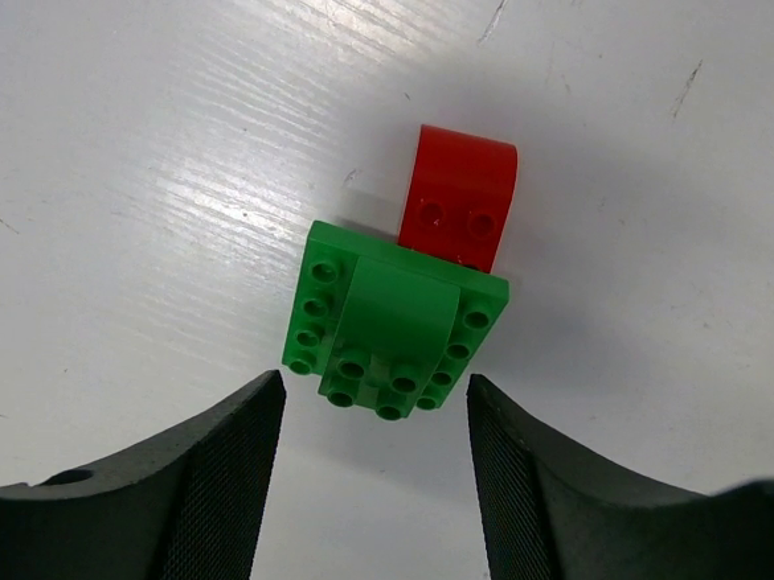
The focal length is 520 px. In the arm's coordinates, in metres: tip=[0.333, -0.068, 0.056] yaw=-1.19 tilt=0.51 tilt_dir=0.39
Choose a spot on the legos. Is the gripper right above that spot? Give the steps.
Legos: pixel (396, 324)
Going straight down, the gripper lands at: (374, 373)
Offset right in the image ≈ 0.006 m
Offset up in the image ≈ 0.018 m
Image right, in the arm's axes = (cos(yaw), sin(yaw)) = (cos(-1.19), sin(-1.19)) = (0.372, -0.928)
Image up, in the arm's axes = (-sin(yaw), cos(yaw)) = (0.928, 0.372)
Move = offset right * image right + offset up * image up = 0.006 * (0.372, -0.928) + 0.018 * (0.928, 0.372) = (0.019, 0.001) m
Goal = tip + move = (0.333, -0.068) + (0.019, 0.001) = (0.352, -0.067) m
Distance to move = sqrt(0.019^2 + 0.001^2) = 0.019 m
Lined up (within 0.02 m)? 0.019 < 0.02, so yes
